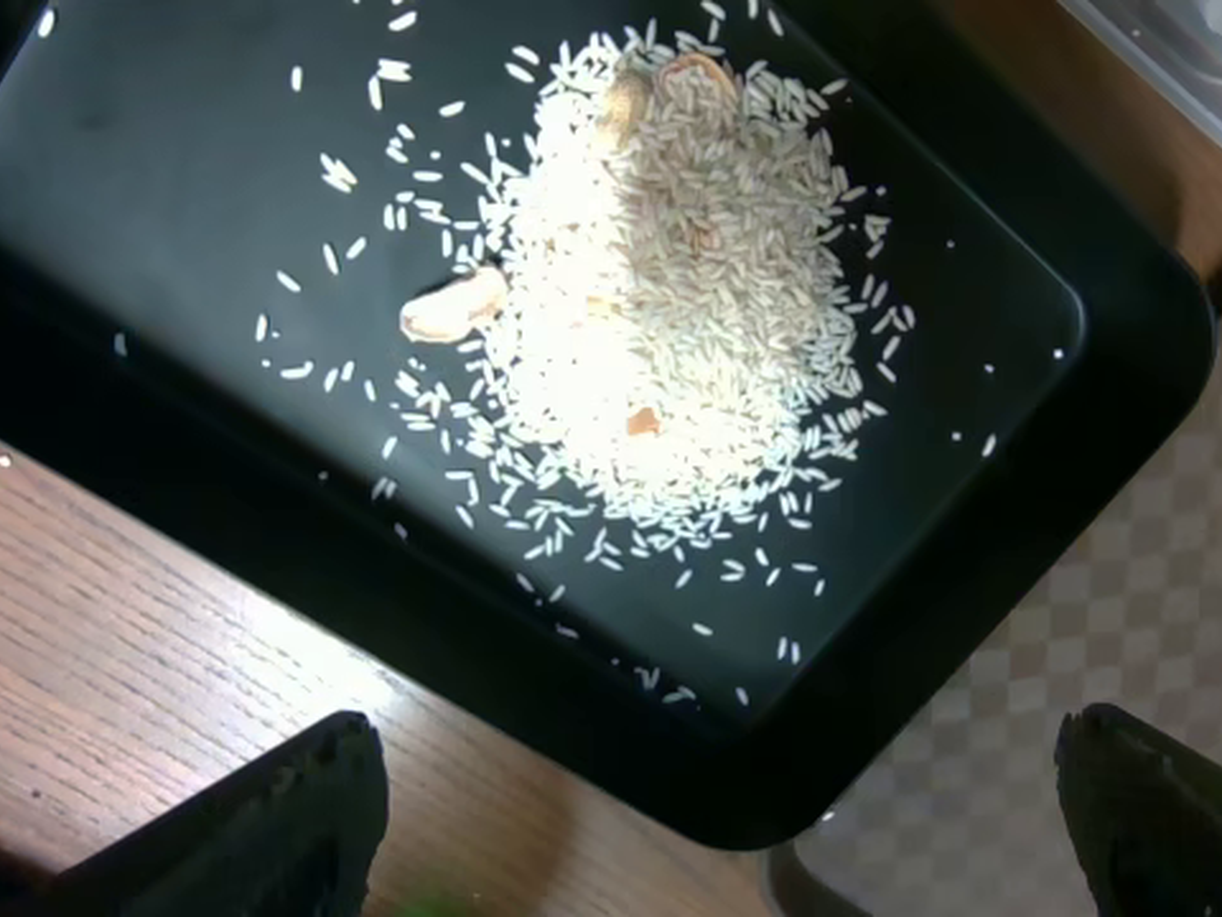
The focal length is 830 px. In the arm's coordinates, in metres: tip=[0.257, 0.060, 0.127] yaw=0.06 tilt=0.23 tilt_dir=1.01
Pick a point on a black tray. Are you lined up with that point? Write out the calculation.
Black tray: at (136, 202)
Going straight down, the gripper lands at: (647, 453)
Error right in the picture ~ -0.119 m
Error up in the picture ~ 0.063 m
Picture right, in the arm's axes = (cos(yaw), sin(yaw)) = (cos(0.06), sin(0.06)) = (0.998, 0.060)
Picture up, in the arm's axes = (-sin(yaw), cos(yaw)) = (-0.060, 0.998)
Move = error right * picture right + error up * picture up = -0.119 * (0.998, 0.060) + 0.063 * (-0.060, 0.998) = (-0.123, 0.056) m
Goal = tip + move = (0.257, 0.060) + (-0.123, 0.056) = (0.134, 0.116) m
Length of the move = sqrt((-0.123)**2 + 0.056**2) = 0.135 m
Lined up (within 0.02 m)? 0.135 >= 0.02, so no
